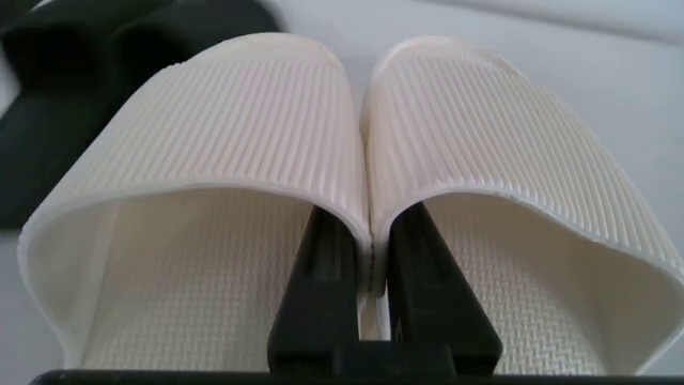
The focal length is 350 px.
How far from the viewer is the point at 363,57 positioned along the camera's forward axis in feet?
0.97

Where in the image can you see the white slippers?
[257, 128]
